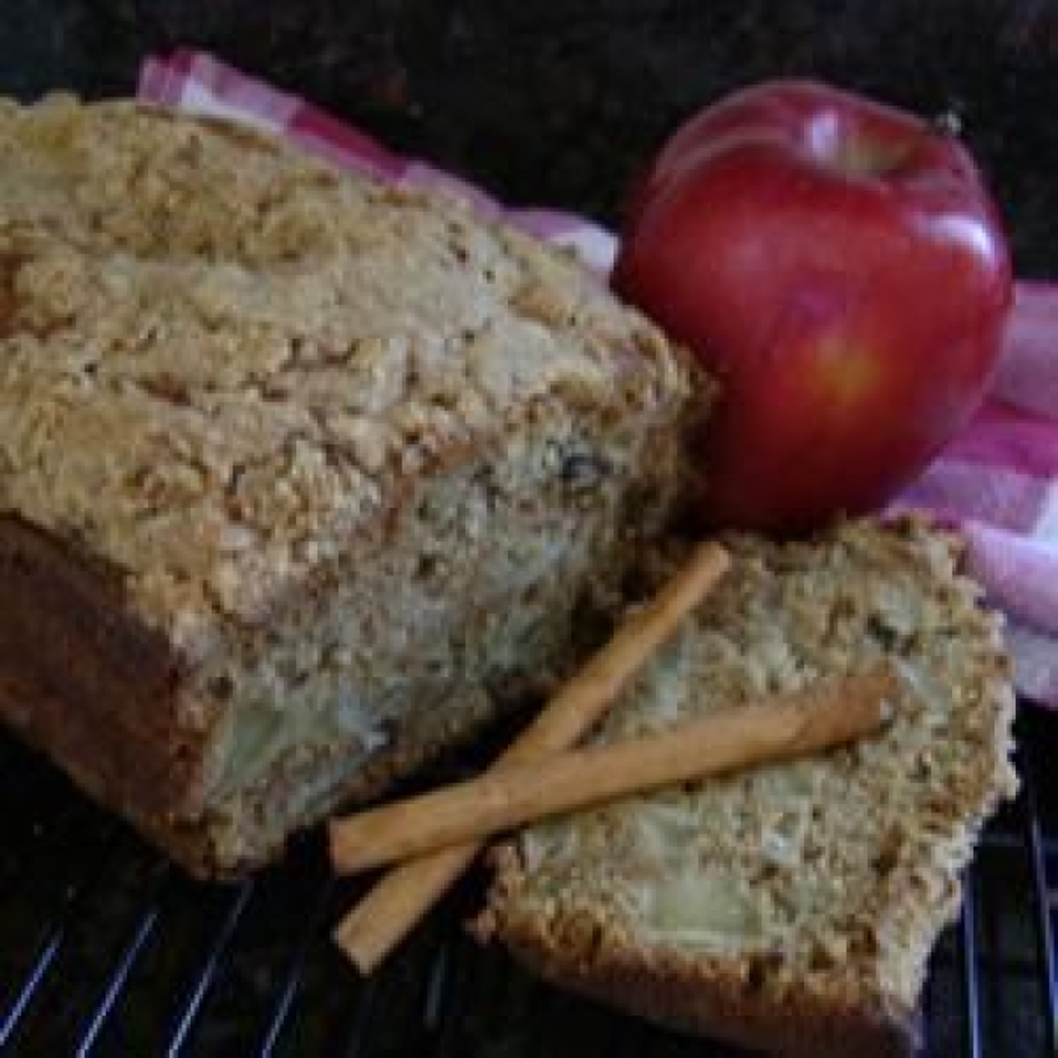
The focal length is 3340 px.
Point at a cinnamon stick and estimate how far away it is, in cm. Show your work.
Location: (616, 771)
Opposite edges: (335, 850), (891, 697)
Size in pixels = sqrt((891 - 335)**2 + (850 - 697)**2) = 577 px
True size ~ 8.5 cm
Depth = focal length * true size / size in pixels = 3340 * 8.5 / 577 = 49.2 cm
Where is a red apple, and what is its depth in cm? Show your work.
Location: (820, 293)
Opposite edges: (792, 81), (849, 512)
Size in pixels = sqrt((849 - 792)**2 + (512 - 81)**2) = 435 px
True size ~ 7.1 cm
Depth = focal length * true size / size in pixels = 3340 * 7.1 / 435 = 54.5 cm
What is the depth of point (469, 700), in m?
0.528
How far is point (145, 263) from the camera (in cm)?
51.8
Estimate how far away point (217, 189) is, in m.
0.541
